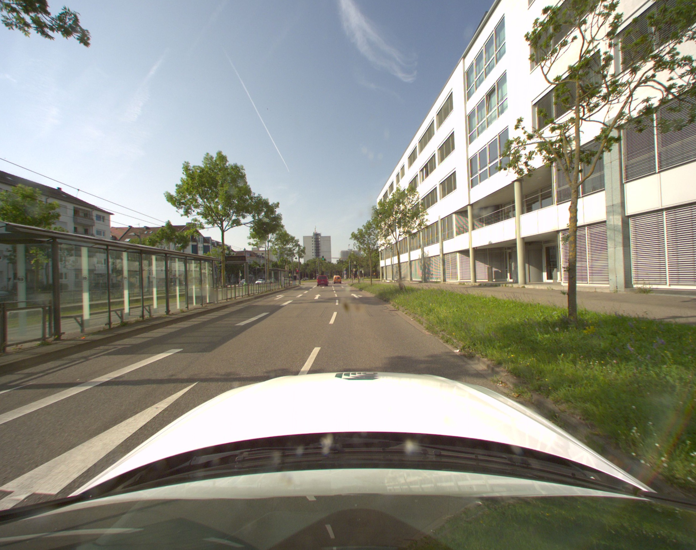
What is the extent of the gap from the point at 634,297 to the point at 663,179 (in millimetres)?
4257

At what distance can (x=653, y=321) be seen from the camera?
15.9ft

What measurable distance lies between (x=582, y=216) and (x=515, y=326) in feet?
32.9

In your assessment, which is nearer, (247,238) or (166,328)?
(166,328)

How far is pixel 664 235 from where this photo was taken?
9.09 meters

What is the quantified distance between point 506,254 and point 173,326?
22751 mm

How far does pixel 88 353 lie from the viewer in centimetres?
544

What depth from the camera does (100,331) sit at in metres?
6.86

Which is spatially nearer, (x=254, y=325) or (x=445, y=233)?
(x=254, y=325)

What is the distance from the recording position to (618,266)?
10.3m

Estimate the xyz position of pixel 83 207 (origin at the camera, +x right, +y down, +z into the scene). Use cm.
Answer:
(-4620, -1116, 4471)

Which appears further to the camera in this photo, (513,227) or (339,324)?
(513,227)

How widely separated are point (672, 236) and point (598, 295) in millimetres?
2856

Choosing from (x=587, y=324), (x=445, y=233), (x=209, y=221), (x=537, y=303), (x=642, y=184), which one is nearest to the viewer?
(x=587, y=324)

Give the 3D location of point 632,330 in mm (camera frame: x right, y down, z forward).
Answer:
(4865, 983, 4532)

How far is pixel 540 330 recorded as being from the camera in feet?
17.3

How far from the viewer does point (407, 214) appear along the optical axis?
59.4 feet

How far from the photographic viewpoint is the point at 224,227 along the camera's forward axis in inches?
668

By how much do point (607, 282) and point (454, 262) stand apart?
51.2 feet

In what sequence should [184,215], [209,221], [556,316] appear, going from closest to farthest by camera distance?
[556,316] < [184,215] < [209,221]

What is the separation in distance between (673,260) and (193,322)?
55.2 feet

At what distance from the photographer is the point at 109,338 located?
6468 millimetres

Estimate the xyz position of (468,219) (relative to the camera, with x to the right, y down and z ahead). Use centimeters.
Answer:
(941, -432, 2112)
